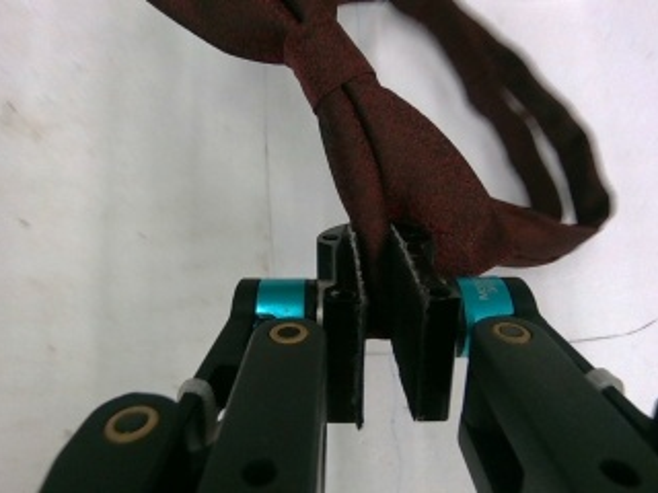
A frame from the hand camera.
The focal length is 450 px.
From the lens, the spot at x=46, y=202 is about 0.15 m away.
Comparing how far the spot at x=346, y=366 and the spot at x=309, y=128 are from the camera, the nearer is the spot at x=346, y=366.
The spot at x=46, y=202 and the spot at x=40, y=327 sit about 0.04 m from each other.
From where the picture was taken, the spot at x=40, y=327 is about 0.14 m away.
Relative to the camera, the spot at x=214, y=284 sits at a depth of 0.15 m.
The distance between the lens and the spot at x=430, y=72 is 0.17 m.
